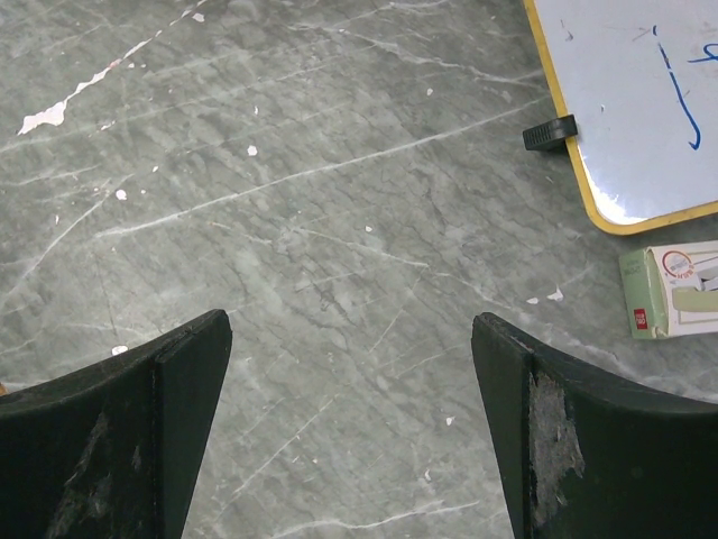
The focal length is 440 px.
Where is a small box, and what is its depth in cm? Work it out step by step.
Pixel: (669, 280)
Endpoints: (667, 246), (677, 334)
Span in the image = √((677 - 667)² + (334 - 246)²) = 89 px
Real span ≈ 5.1 cm
Depth = focal length · real span / span in the image = 440 · 5.1 / 89 = 25.2 cm
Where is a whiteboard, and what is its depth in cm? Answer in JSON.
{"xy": [634, 62], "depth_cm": 25.9}
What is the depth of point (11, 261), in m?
0.296
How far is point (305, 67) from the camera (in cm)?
31.4
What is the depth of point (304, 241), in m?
0.296
